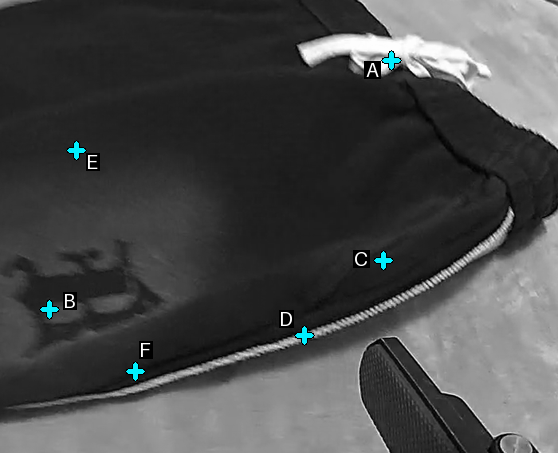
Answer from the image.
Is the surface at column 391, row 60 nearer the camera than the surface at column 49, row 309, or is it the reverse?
the surface at column 49, row 309
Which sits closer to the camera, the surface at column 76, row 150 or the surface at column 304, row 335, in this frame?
the surface at column 304, row 335
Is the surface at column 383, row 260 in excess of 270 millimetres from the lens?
no
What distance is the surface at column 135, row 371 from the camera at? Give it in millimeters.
~182 millimetres
